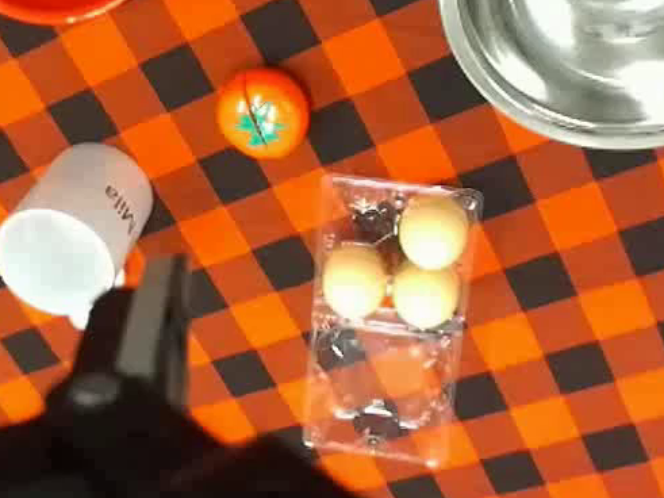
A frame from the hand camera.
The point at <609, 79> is 34 mm above the table.
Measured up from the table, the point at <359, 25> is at 0 mm.
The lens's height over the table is 596 mm.
